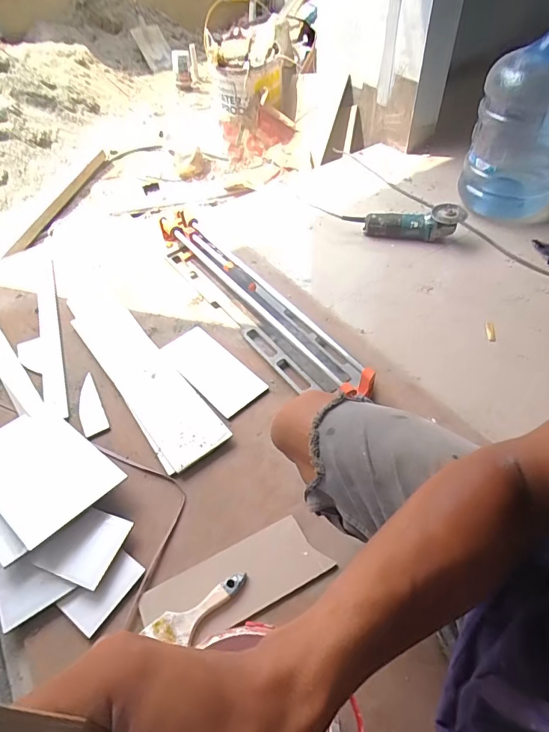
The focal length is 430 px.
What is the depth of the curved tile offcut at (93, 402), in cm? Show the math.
Edges: (87, 373), (107, 431)
Actual size ≈ 12.3 cm
Apparent size = √((107 - 87)² + (431 - 373)²) = 61 px
Depth = focal length · actual size / apparent size = 430 · 12.3 / 61 = 86.7 cm
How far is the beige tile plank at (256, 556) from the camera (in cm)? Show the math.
Edges: (146, 628), (308, 541)
Actual size ≈ 27.5 cm
Apparent size = √((308 - 146)² + (628 - 541)²) = 184 px
Depth = focal length · actual size / apparent size = 430 · 27.5 / 184 = 64.3 cm
